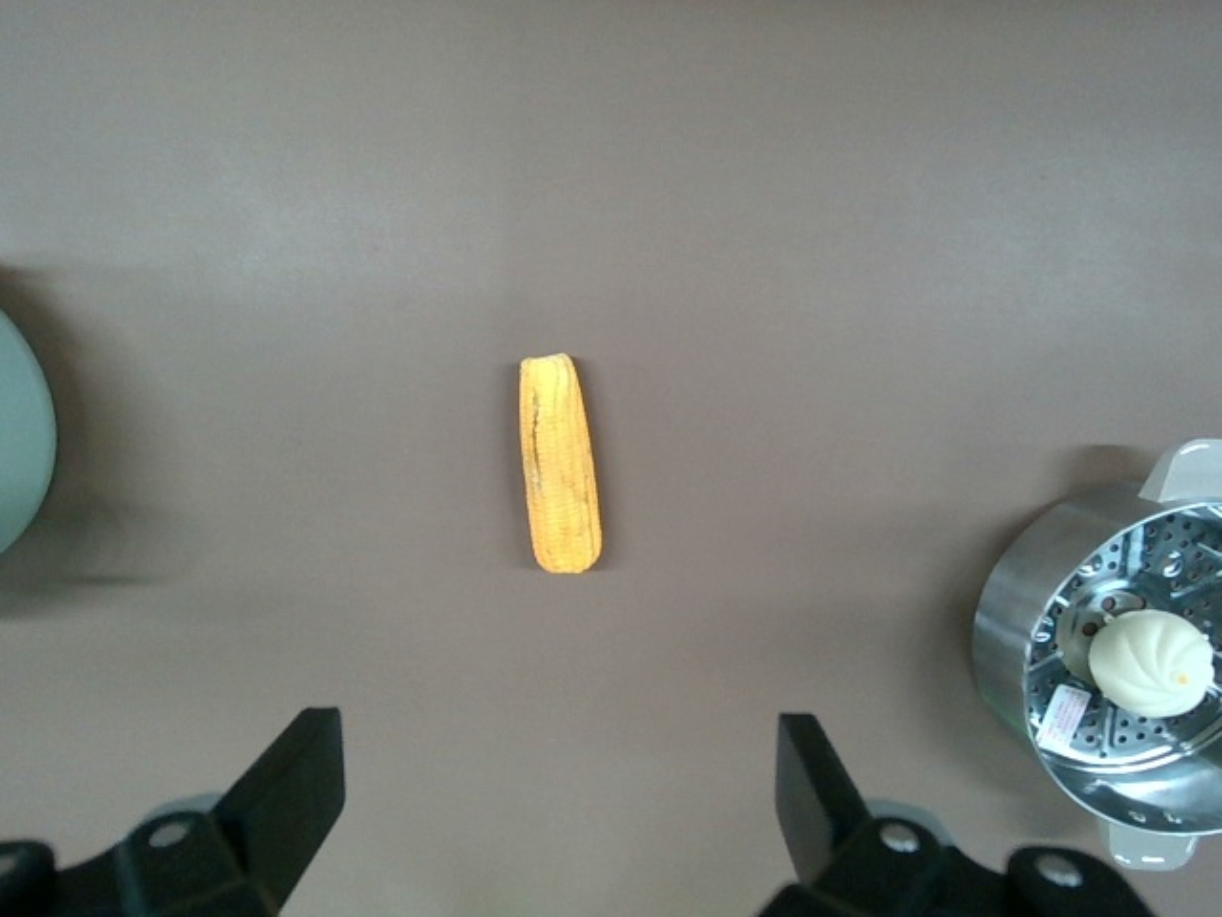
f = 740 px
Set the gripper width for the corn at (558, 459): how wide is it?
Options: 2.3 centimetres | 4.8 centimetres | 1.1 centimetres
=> 4.8 centimetres
